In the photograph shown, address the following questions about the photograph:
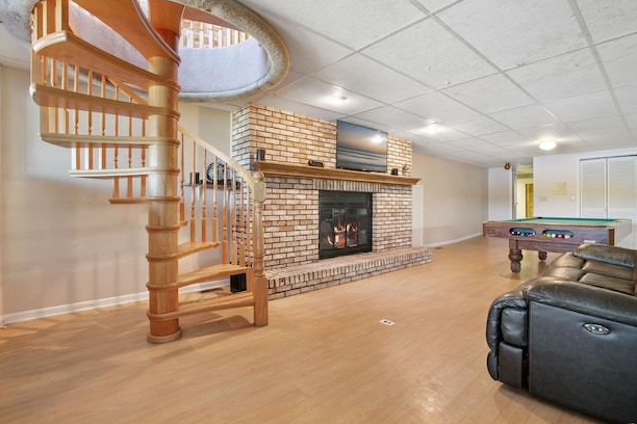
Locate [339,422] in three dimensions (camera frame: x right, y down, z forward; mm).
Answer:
(102, 998, 1380)

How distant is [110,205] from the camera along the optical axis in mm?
3040

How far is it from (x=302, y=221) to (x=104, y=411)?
2804 mm

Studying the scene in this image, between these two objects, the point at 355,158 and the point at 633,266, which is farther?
the point at 355,158

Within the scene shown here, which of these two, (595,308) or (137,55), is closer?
(595,308)

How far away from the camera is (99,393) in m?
1.62

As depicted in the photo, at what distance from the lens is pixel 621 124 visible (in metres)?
4.41

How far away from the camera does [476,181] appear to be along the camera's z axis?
29.5 feet

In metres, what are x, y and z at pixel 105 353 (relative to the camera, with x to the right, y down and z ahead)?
(-1.49, 0.99, 2.05)

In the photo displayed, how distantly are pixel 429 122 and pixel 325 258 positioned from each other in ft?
8.45

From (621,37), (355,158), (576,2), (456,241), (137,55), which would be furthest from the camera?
(456,241)

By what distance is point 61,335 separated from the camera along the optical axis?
2.35 metres

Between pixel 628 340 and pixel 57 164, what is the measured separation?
167 inches

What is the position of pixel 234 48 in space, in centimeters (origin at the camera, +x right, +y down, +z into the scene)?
(-88, -172, 306)

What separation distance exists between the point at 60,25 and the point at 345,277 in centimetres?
342

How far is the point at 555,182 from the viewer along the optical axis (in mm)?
7005

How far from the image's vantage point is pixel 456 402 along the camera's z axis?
151 cm

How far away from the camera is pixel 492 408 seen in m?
1.47

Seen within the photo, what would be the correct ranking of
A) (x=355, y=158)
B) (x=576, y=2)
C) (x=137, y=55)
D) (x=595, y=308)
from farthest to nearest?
(x=355, y=158)
(x=137, y=55)
(x=576, y=2)
(x=595, y=308)

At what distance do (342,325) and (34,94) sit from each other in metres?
2.63

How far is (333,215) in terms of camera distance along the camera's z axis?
15.0 feet

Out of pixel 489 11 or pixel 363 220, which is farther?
pixel 363 220

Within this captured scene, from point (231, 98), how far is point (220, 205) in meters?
1.32
